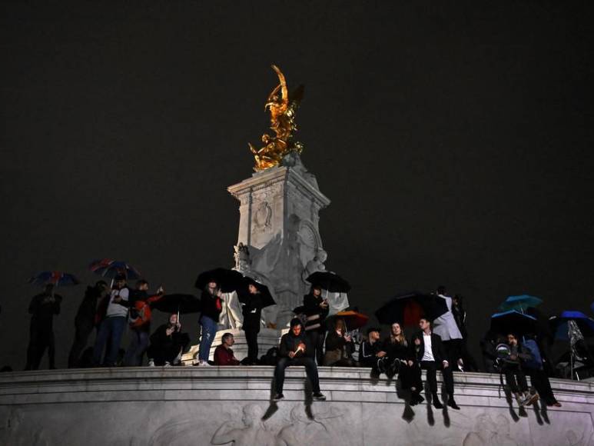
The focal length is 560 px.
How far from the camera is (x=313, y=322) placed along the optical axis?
33.4 feet

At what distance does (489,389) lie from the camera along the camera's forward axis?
921cm

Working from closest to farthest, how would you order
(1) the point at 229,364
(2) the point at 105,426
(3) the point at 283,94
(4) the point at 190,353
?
1. (2) the point at 105,426
2. (1) the point at 229,364
3. (4) the point at 190,353
4. (3) the point at 283,94

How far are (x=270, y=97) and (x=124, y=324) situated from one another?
18.1 metres

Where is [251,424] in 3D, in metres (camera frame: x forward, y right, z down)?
(8.31, -0.68, 3.00)

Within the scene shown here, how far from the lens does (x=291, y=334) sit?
9.02m

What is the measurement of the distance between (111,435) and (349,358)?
4290 mm

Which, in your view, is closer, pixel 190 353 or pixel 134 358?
pixel 134 358

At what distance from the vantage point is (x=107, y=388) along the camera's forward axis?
8586 mm

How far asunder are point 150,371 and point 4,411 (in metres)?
2.39

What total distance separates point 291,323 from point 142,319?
9.01 feet

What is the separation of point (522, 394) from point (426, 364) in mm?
1804

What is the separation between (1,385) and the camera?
8753mm

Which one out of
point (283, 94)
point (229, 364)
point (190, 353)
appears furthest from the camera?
point (283, 94)

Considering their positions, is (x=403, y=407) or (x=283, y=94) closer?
(x=403, y=407)

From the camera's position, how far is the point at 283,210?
862 inches

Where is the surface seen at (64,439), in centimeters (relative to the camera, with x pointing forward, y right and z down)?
(831, -350, 327)

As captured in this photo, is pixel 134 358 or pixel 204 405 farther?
pixel 134 358

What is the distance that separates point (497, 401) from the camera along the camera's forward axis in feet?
30.2

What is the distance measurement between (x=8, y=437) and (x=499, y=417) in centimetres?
769

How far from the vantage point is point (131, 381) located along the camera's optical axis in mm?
8568

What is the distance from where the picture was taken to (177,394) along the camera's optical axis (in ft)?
27.8

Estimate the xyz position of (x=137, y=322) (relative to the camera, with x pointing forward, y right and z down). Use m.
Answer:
(9.90, -2.86, 1.78)
